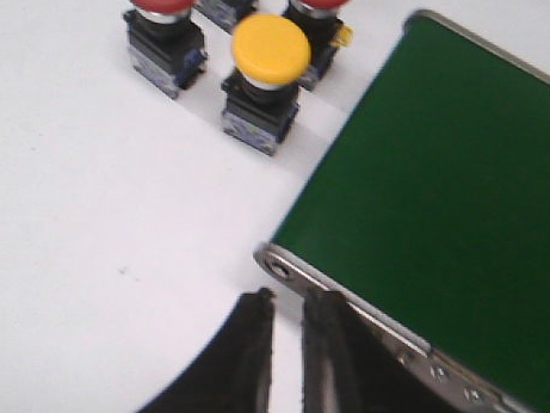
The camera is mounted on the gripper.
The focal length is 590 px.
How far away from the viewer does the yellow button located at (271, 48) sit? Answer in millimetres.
282 millimetres.
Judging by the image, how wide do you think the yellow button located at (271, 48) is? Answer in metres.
0.037 metres.
